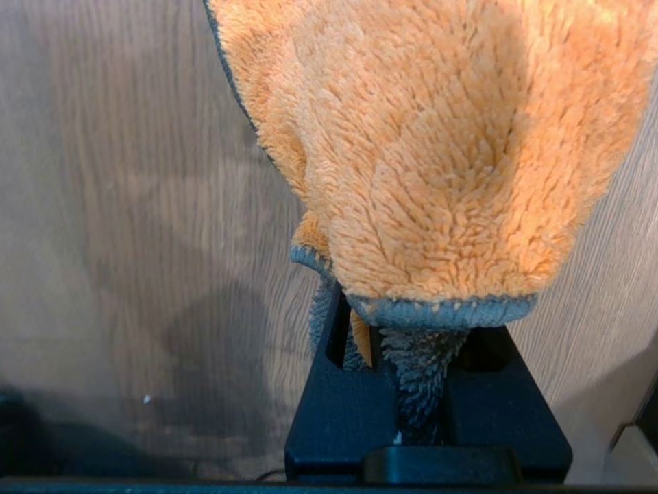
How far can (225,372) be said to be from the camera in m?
0.487

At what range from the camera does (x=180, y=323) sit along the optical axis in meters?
0.460

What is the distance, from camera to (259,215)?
0.408 m

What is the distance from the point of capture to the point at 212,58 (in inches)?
13.80

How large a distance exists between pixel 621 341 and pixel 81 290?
57.1cm

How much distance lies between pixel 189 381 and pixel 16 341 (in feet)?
0.571

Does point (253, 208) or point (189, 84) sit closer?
point (189, 84)

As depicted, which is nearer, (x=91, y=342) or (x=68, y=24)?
(x=68, y=24)

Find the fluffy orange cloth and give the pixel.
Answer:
(447,151)

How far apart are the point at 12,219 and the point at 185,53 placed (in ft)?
0.719

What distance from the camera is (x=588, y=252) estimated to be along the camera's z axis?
411mm

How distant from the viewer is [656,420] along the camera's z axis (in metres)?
0.483

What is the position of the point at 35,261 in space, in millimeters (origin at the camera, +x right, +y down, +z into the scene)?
(-273, 13, 428)

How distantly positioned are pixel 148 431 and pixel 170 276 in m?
0.215

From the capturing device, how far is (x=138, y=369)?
485 millimetres

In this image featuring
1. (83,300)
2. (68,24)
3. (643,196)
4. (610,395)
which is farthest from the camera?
(610,395)

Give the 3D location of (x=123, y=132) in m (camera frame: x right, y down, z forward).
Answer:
(-0.170, -0.095, 0.376)

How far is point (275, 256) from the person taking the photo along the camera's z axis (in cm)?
42.6
